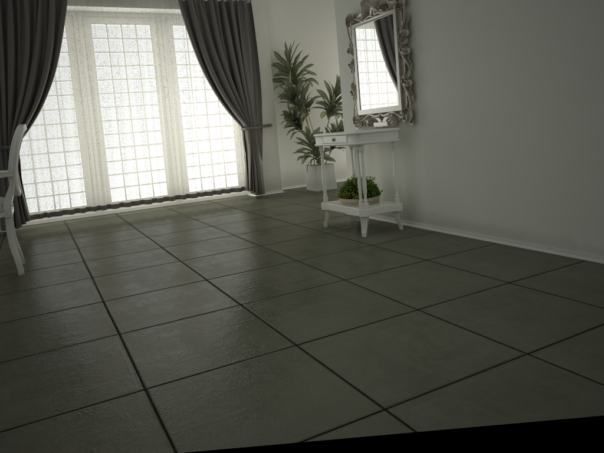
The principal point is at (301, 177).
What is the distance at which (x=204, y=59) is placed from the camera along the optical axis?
652 cm

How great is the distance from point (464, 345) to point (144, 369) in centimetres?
120

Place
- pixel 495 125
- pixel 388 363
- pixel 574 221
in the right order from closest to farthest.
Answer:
pixel 388 363
pixel 574 221
pixel 495 125

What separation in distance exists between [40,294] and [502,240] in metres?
2.91

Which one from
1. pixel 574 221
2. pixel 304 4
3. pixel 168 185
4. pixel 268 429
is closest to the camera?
pixel 268 429

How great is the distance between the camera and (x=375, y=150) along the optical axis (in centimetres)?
458

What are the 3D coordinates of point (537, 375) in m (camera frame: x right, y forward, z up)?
(0.75, 1.67, -0.64)

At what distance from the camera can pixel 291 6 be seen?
765cm

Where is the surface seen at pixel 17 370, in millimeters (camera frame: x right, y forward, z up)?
(-1114, 2042, -759)

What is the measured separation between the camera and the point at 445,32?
12.0ft

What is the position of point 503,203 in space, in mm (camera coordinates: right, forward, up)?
(1308, 3383, -168)

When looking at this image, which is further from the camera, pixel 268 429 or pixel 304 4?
pixel 304 4

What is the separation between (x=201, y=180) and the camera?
6.75 metres

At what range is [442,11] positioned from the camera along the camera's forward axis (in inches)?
145

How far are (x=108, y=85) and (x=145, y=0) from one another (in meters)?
1.16

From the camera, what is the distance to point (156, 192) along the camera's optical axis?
6.52m

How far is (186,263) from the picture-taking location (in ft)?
11.7

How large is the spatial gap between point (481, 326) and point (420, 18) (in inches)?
99.4

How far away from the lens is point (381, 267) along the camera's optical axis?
10.1 ft

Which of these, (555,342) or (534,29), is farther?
(534,29)

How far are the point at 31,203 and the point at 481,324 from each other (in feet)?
17.5

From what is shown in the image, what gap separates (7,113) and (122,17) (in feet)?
5.65
